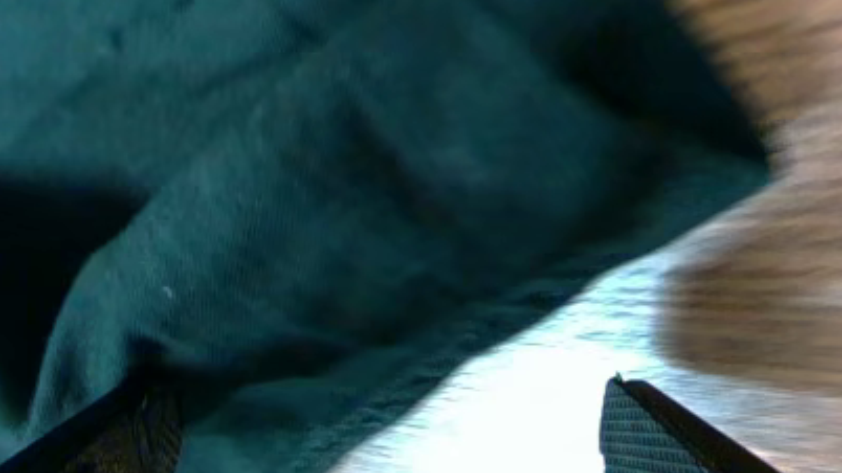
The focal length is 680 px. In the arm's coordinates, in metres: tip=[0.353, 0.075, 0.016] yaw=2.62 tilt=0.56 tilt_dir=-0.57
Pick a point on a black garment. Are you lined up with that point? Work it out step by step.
Black garment: at (216, 70)
Spot straight below the gripper: (454, 332)
Error right in the picture ≈ -0.045 m
Error up in the picture ≈ 0.039 m
Picture right, in the arm's axes = (cos(yaw), sin(yaw)) = (cos(2.62), sin(2.62)) = (-0.867, 0.498)
Picture up, in the arm's axes = (-sin(yaw), cos(yaw)) = (-0.498, -0.867)
Move = error right × picture right + error up × picture up = -0.045 × (-0.867, 0.498) + 0.039 × (-0.498, -0.867) = (0.020, -0.056) m
New position = tip + move = (0.353, 0.075) + (0.020, -0.056) = (0.373, 0.019) m
Distance to move = √(0.020² + (-0.056)²) = 0.059 m
Lined up (within 0.02 m)? 0.059 ≥ 0.02, so no
